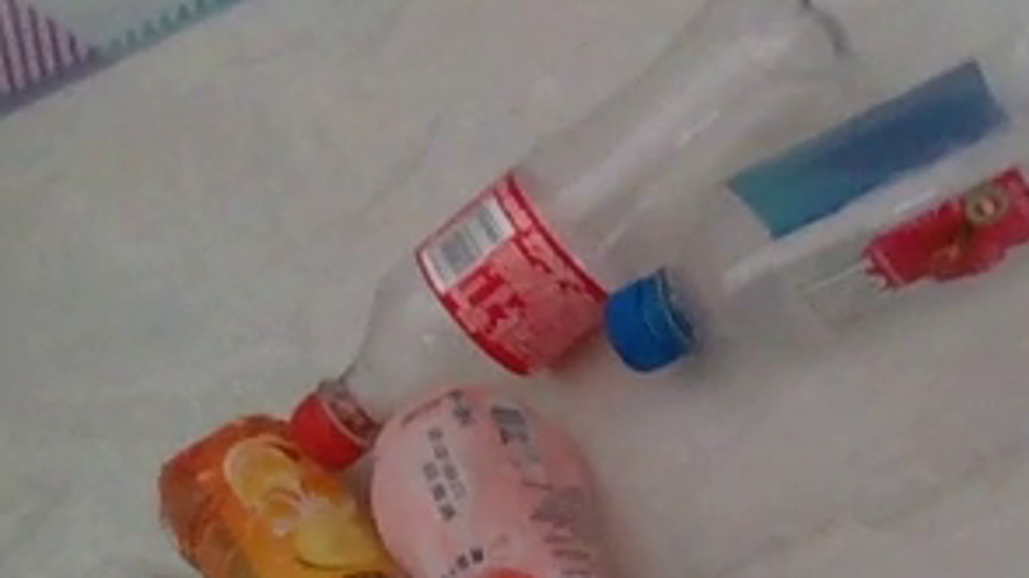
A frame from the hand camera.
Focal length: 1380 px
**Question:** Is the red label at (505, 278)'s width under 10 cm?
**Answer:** Yes

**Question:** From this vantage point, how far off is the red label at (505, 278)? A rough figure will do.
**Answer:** 46 cm

